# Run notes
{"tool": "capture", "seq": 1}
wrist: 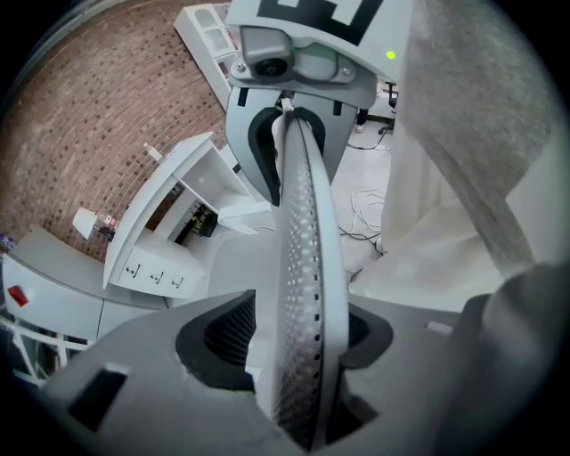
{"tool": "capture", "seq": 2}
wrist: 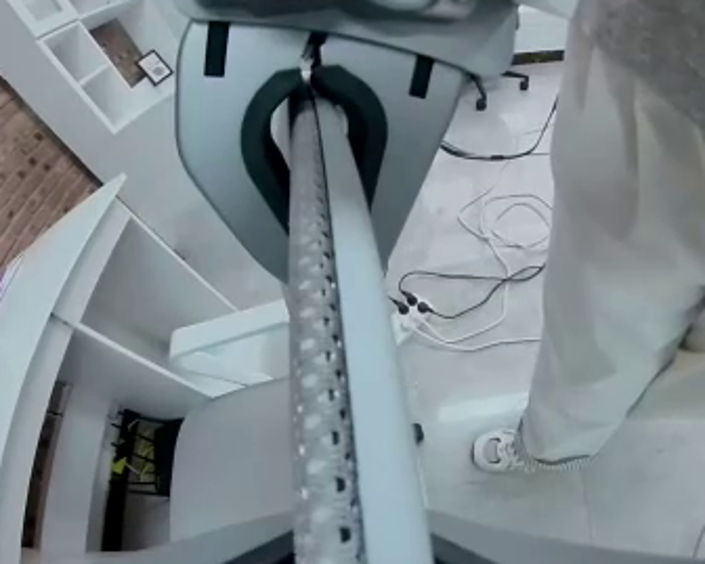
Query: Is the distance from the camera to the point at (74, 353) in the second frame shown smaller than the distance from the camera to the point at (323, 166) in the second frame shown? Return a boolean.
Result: False
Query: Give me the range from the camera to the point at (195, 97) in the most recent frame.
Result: 8.9 cm
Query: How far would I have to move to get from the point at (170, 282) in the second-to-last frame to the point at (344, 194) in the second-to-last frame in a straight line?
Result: 157.6 cm
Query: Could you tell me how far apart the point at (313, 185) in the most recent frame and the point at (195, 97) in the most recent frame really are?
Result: 4.6 cm
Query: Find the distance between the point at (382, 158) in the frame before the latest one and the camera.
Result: 109.2 cm
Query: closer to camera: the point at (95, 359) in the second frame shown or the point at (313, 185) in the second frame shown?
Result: The point at (313, 185) in the second frame shown
